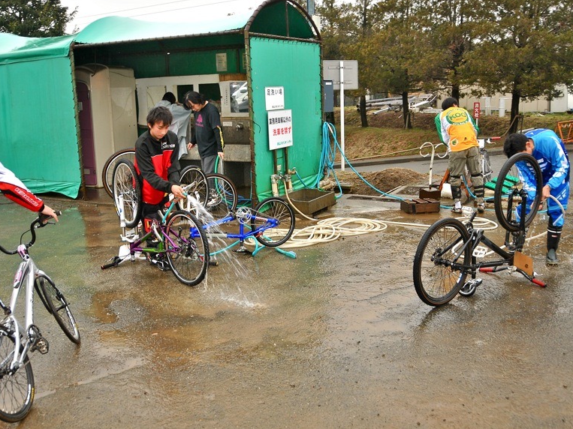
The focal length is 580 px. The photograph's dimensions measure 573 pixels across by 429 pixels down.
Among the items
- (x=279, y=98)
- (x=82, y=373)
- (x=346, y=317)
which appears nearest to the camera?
(x=82, y=373)

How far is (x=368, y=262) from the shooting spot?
650 cm

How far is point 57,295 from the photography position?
4432mm

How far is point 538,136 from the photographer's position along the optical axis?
19.3 ft

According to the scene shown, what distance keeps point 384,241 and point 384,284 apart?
1663 mm

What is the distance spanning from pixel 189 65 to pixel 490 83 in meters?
13.1

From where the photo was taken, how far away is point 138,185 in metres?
6.28

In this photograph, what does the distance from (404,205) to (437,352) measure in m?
4.92

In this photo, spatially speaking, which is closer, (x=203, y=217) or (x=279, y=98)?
(x=203, y=217)

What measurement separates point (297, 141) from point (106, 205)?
355 cm

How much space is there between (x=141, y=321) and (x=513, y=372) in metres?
2.99

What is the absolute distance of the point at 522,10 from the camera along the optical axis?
2004cm

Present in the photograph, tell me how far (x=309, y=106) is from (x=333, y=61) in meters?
2.75

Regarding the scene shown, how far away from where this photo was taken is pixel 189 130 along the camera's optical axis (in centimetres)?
1029

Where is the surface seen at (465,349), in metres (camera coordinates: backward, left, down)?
(-4.29, -1.30, 0.99)

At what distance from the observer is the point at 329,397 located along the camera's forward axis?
3679 mm

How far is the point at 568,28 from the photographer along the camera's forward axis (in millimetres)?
19486

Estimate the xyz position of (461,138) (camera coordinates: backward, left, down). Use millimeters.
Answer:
(-9233, -2774, -1210)

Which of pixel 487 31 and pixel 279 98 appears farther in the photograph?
pixel 487 31

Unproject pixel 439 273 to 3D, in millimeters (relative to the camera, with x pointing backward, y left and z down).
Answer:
(-5160, -1351, 519)

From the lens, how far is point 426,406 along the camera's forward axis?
355cm

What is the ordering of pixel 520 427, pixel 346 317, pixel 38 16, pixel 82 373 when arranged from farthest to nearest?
pixel 38 16 → pixel 346 317 → pixel 82 373 → pixel 520 427

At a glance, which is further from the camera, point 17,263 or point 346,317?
point 17,263
